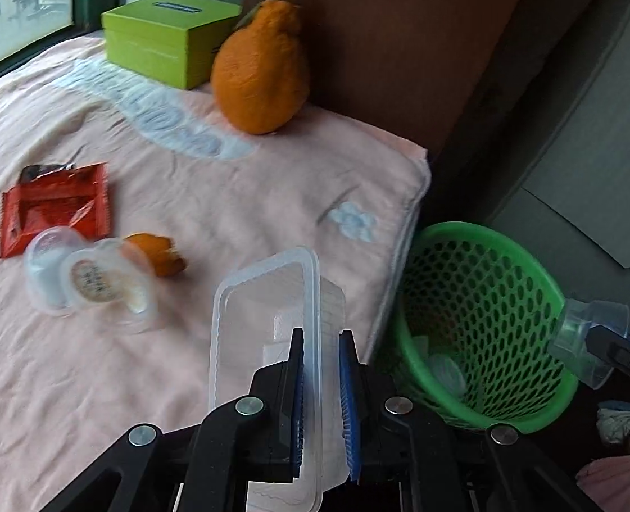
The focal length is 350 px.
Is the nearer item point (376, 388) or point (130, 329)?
point (376, 388)

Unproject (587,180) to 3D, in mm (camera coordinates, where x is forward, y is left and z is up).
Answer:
(494, -517, 143)

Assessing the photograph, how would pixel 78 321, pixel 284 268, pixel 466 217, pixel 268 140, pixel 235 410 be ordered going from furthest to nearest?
pixel 466 217, pixel 268 140, pixel 78 321, pixel 284 268, pixel 235 410

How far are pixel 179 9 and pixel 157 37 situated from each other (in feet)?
0.23

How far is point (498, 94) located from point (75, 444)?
0.78 meters

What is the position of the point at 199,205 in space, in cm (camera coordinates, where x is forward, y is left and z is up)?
(27.9, 9.8, 4.3)

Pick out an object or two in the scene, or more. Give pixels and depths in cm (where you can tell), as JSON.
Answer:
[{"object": "clear tray", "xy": [263, 321]}, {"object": "pink blanket", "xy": [207, 186], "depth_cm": 29.4}]

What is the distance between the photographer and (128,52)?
1.247 feet

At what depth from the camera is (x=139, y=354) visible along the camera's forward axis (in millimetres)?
196

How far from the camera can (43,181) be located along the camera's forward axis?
0.742 feet

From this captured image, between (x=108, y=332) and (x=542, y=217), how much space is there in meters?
0.74

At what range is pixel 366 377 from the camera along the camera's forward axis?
93mm

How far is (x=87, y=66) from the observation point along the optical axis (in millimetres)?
402

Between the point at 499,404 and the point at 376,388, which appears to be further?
the point at 499,404

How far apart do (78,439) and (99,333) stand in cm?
7.4

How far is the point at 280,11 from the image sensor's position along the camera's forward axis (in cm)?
27.7

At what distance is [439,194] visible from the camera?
80.7cm

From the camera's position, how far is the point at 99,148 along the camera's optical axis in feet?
0.98
